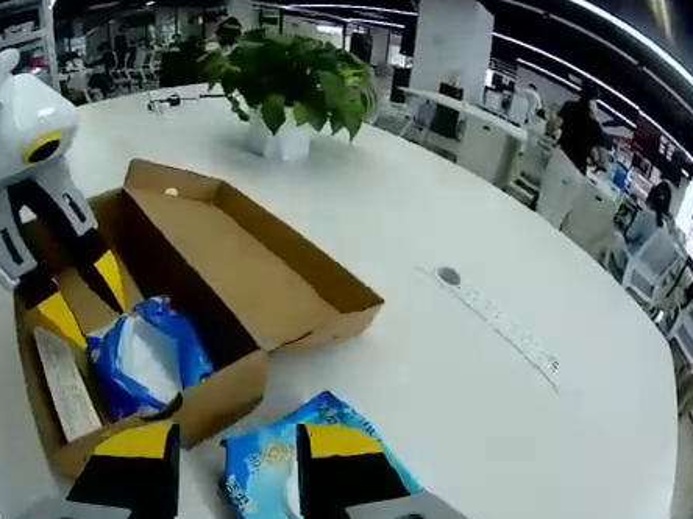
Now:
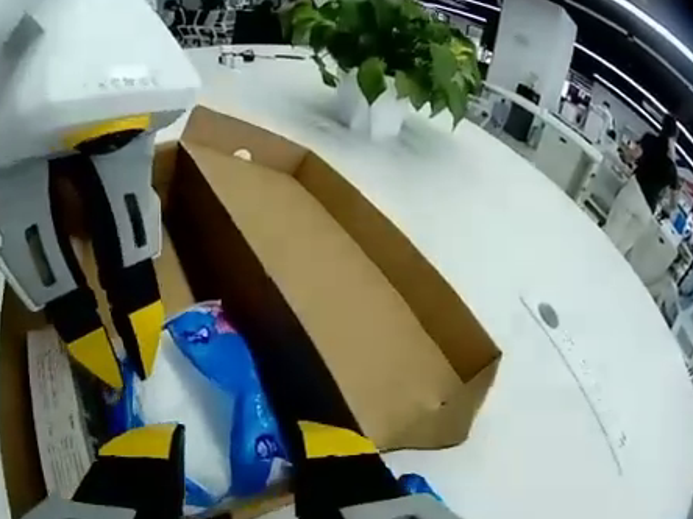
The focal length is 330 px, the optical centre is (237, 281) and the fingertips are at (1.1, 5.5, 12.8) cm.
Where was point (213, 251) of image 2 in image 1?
[159, 266]
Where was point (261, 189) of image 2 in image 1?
[188, 215]
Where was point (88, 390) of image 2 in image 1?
[80, 363]
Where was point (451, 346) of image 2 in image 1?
[338, 300]
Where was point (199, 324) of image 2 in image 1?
[155, 309]
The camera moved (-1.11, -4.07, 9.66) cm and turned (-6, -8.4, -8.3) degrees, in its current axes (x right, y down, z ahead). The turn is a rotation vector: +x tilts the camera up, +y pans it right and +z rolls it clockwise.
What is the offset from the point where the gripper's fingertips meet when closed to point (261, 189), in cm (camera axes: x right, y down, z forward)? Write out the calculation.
In image 1: (188, 215)
Lens distortion: too large to triangulate
Depth ≈ 27.9 cm
Right of the camera ≈ 2.1 cm
Down from the camera ≈ -8.0 cm
Offset = (right, down, depth) - fingertips = (2.1, -8.0, 27.9) - (1.1, 5.5, 12.8) = (1.0, -13.5, 15.1) cm
Would closing now pinch that exact spot? no
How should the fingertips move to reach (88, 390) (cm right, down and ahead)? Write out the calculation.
In image 1: (80, 363)
Lens distortion: significant, but it mostly cancels in the depth
Without the rotation = (80, 363) rotated by (6, 8.4, 8.3) degrees = (131, 305)
Parallax in y = 305 - 390 = -85 px
Pixels from centre = 305 - 281 = 24 px
Depth = (focal length · move down - pixels from centre · move ahead) / parallax = (330 · (-4.07) - 24 · 9.66) / (-85) = (-1343.1 - 231.84) / (-85) = -1574.94 / (-85) = 18.5 cm
Right of the camera ≈ -9.4 cm
Down from the camera ≈ 6.9 cm
Offset = (right, down, depth) - fingertips = (-9.4, 6.9, 18.5) - (1.1, 5.5, 12.8) = (-10.5, 1.4, 5.7) cm
Would closing now pinch that exact spot? no
